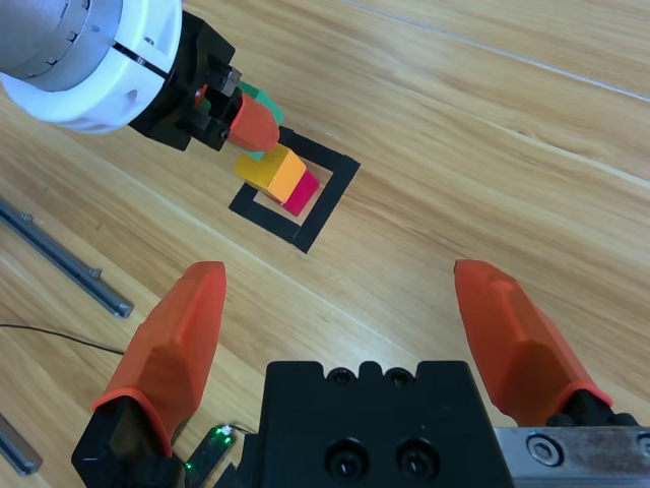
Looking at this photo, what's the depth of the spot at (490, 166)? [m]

0.354 meters, roughly.

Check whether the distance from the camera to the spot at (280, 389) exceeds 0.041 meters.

yes

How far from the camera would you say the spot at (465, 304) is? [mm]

138 millimeters, roughly.

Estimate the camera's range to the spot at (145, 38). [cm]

Close to 15.5 centimeters.

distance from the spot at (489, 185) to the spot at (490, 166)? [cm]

1.8 centimeters or so.

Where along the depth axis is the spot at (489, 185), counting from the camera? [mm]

Roughly 351 millimeters from the viewpoint.

